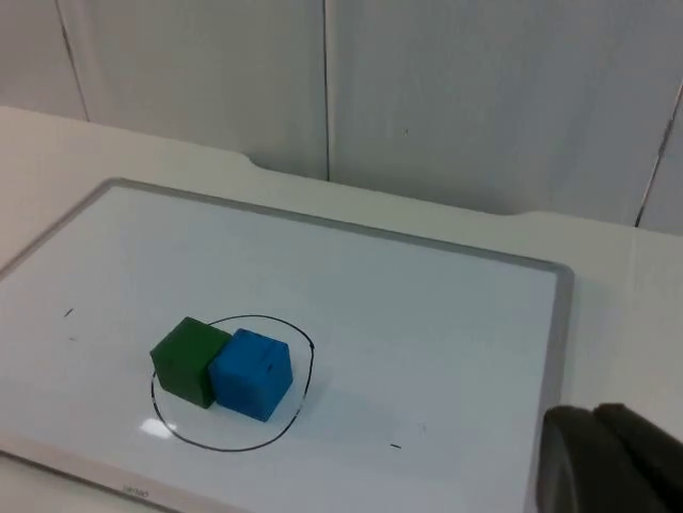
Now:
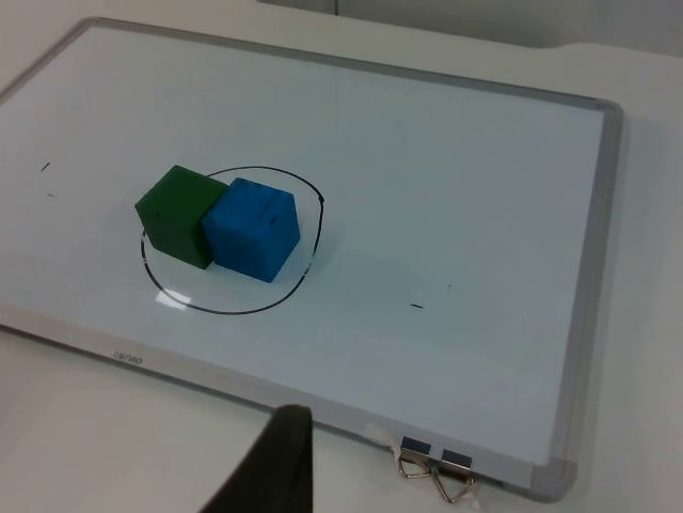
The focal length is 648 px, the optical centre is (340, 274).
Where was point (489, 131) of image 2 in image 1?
[458, 288]
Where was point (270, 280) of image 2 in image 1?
[265, 419]
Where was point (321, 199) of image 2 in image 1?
[312, 346]
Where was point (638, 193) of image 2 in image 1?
[588, 347]
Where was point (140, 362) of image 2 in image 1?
[146, 496]
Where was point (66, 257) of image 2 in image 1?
[83, 396]
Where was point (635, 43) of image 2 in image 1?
[584, 213]
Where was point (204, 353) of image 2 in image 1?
[203, 488]
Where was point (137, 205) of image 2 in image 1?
[151, 352]
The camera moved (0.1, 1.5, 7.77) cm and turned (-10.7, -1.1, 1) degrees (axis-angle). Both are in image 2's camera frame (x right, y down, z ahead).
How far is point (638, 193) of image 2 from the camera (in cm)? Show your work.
Match in image 1: (588, 347)
Lens distortion: small
Corrected for the turn = (588, 347) rotated by (10.7, 1.1, -1) degrees = (602, 221)
Disparity in x = 602 - 638 = -36 px
Pixels from centre = 602 - 340 = 262 px
Depth = (focal length × move right - pixels from centre × move ahead) / disparity = (648 × 0.1 - 262 × 7.77) / (-36) = (64.8 - 2035.74) / (-36) = -1970.94 / (-36) = 54.7 cm
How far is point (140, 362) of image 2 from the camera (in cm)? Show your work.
Match in image 1: (146, 496)
Lens distortion: small
Corrected for the turn = (146, 496) rotated by (10.7, 1.1, -1) degrees = (170, 370)
Disparity in x = 170 - 140 = 30 px
Pixels from centre = 170 - 340 = -170 px
Depth = (focal length × move right - pixels from centre × move ahead) / disparity = (648 × 0.1 - (-170) × 7.77) / 30 = (64.8 - (-1320.9)) / 30 = 1385.7 / 30 = 46.2 cm
